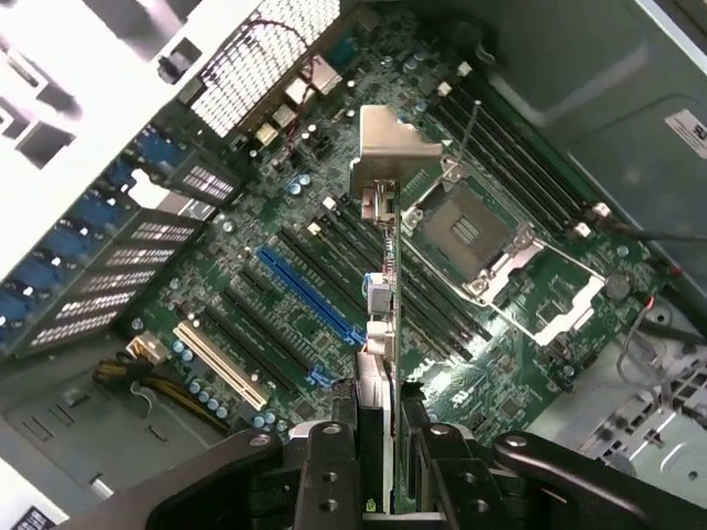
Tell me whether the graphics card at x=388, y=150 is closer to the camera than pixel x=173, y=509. No.
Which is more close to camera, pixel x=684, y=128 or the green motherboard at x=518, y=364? Pixel x=684, y=128.
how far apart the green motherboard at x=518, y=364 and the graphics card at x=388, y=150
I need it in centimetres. Approximately 26.5 cm.
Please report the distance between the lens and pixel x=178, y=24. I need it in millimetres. Approximately 331 mm.
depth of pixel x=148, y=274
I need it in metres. Approximately 0.303 m.
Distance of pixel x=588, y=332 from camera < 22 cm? No.
